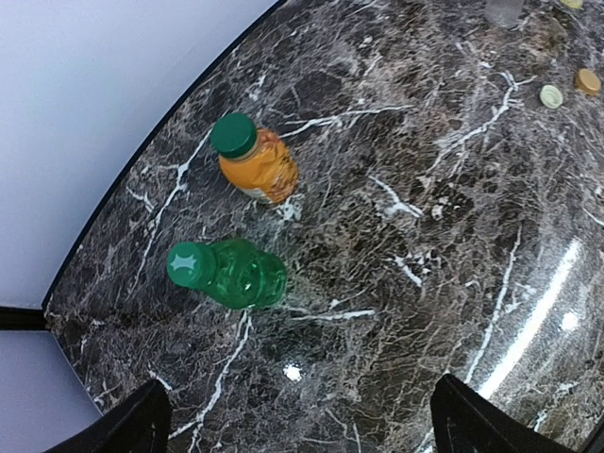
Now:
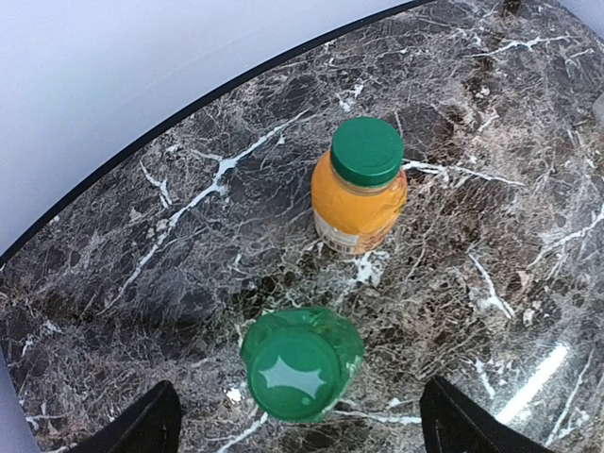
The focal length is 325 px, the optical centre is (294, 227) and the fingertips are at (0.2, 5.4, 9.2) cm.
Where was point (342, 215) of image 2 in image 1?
[239, 179]
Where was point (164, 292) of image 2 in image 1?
[163, 268]
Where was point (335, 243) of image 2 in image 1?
[260, 198]
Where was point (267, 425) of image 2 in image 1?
[249, 340]
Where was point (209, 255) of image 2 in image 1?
[185, 234]
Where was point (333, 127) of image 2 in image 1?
[248, 116]
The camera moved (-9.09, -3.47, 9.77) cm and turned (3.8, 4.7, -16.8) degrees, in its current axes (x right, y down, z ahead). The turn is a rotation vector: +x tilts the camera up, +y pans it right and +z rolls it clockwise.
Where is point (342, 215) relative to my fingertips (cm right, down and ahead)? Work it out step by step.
In image 1: (239, 179)
Lens distortion: small
Corrected for the turn = (239, 179) rotated by (-3.8, -4.7, 16.8) degrees = (225, 182)
Disparity in x = 225 − 342 = -117 px
Pixels from centre = 225 − 294 = -69 px
Depth = (focal length × move right − pixels from centre × move ahead) ÷ disparity = (325 × (-9.09) − (-69) × 9.77) ÷ (-117) = (-2954.25 − (-674.13)) ÷ (-117) = -2280.12 ÷ (-117) = 19.5 cm
Right of the camera = (x − centre x) × depth ÷ focal length = (342 − 294) × 19.5 ÷ 325 = 2.9 cm
Down from the camera = (y − centre y) × depth ÷ focal length = (215 − 227) × 19.5 ÷ 325 = -0.7 cm
Offset = (right, down, depth) − fingertips = (2.9, -0.7, 19.5) − (0.2, 5.4, 9.2) = (2.7, -6.1, 10.3) cm
Is that point where the fingertips would close? no
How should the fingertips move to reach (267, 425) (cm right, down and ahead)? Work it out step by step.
In image 1: (249, 340)
Lens distortion: noticeable, but triangulation still works here
Corrected for the turn = (249, 340) rotated by (-3.8, -4.7, 16.8) degrees = (185, 344)
Disparity in x = 185 − 267 = -82 px
Pixels from centre = 185 − 294 = -109 px
Depth = (focal length × move right − pixels from centre × move ahead) ÷ disparity = (325 × (-9.09) − (-109) × 9.77) ÷ (-82) = (-2954.25 − (-1064.93)) ÷ (-82) = -1889.32 ÷ (-82) = 23.0 cm
Right of the camera ≈ -2.2 cm
Down from the camera ≈ 16.1 cm
Offset = (right, down, depth) − fingertips = (-2.2, 16.1, 23.0) − (0.2, 5.4, 9.2) = (-2.4, 10.7, 13.8) cm
Is that point where the fingertips would close? no
